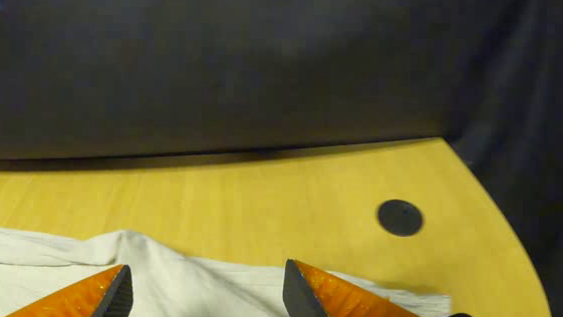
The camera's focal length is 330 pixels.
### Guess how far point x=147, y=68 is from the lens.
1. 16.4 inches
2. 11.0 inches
2

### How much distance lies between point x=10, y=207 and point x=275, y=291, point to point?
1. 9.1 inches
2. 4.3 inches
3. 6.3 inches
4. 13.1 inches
4

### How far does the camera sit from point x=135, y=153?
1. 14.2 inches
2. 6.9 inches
1

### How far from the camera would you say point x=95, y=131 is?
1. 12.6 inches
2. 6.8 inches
1

